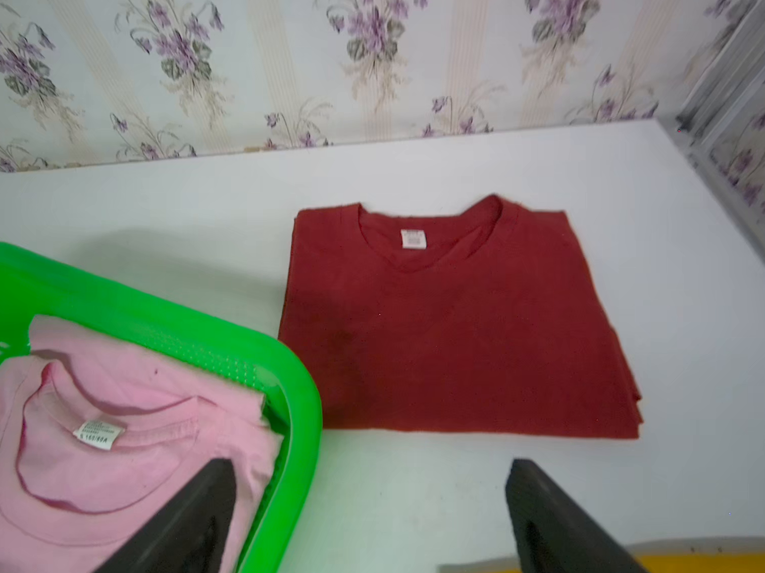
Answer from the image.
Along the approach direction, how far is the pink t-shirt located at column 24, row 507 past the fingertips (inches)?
3.6 inches in the pointing direction.
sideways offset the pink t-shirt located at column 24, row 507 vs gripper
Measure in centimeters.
25.0 centimeters left, more or less.
